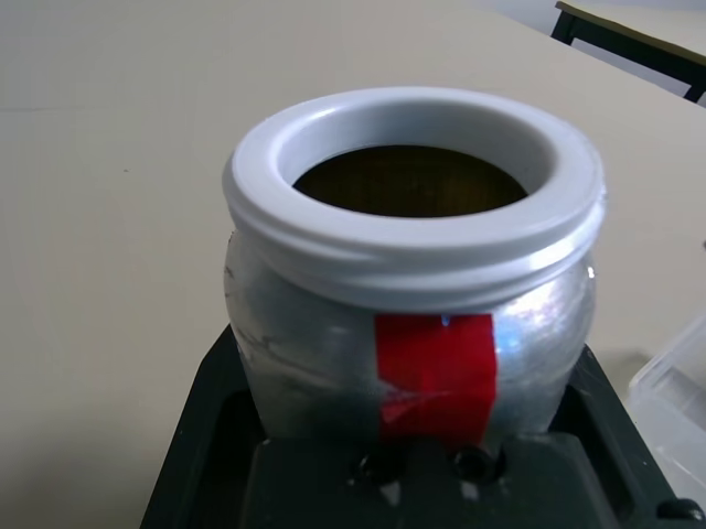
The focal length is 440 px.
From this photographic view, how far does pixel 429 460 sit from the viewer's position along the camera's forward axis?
0.059 m

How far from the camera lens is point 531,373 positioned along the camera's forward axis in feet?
0.214

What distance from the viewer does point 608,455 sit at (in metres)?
0.071

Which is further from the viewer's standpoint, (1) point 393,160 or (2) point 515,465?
(1) point 393,160

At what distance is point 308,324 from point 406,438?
0.072 feet

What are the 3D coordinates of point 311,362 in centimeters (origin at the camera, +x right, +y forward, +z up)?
(-0.6, 6.3, -1.4)

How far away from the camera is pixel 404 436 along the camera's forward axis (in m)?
0.063

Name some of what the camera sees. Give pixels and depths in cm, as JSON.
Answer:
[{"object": "bottle", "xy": [415, 320], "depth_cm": 6.0}]

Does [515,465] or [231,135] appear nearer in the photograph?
[515,465]

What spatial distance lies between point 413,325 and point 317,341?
0.014 meters

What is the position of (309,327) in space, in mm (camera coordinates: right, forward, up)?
(-7, 62, -9)

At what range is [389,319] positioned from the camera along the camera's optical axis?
60 millimetres

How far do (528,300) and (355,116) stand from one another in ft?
0.155

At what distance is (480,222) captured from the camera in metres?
0.059

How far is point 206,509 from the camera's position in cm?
6.8

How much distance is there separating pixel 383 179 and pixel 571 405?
0.058 m

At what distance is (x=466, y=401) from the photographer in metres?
0.062

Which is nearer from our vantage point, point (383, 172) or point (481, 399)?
point (481, 399)
